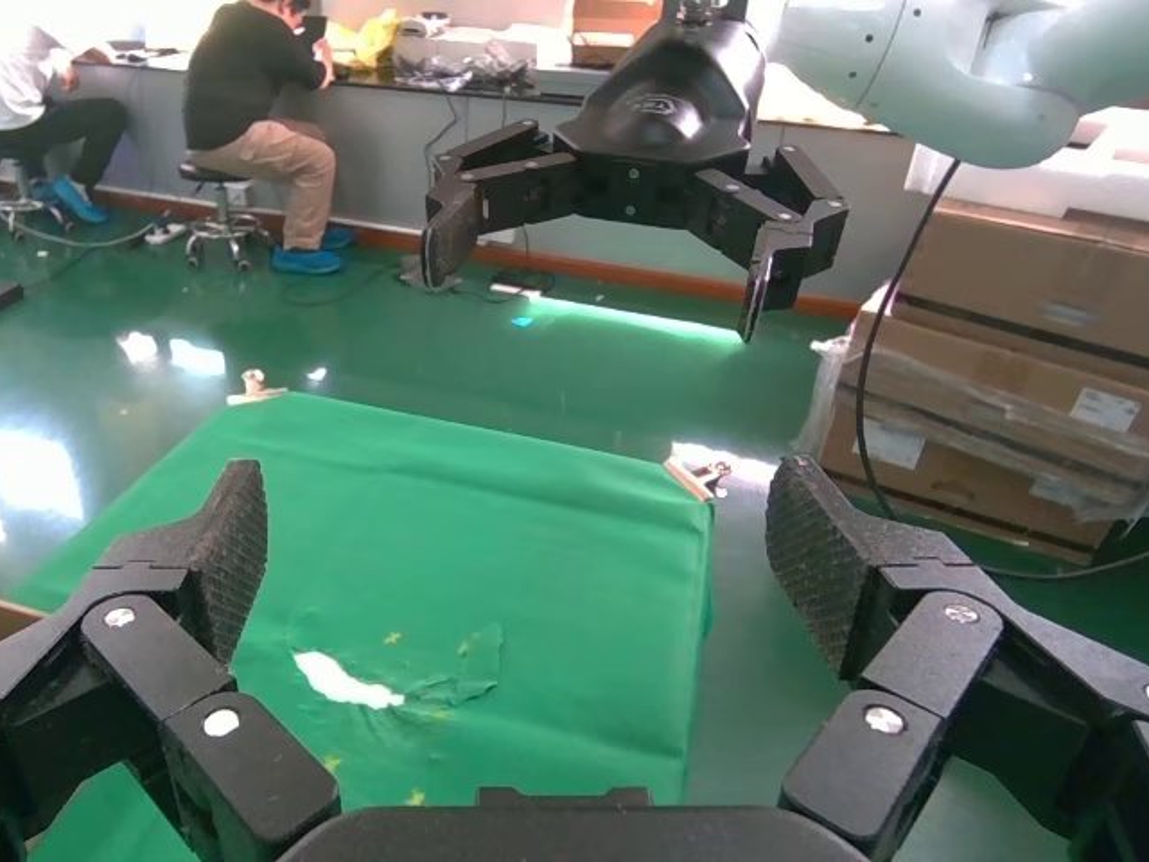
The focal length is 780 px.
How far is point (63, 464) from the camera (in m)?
2.233
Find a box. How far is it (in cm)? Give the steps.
Pixel: (1099, 297)
Edges: (1059, 364), (1094, 222)
Apparent span = √((1094 − 1059)² + (364 − 222)²) = 146 px
True span ≈ 29.1 cm
Distance = focal length × true span / apparent span = 780 × 29.1 / 146 = 155.5 cm
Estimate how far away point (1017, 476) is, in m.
1.791
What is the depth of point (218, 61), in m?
3.027
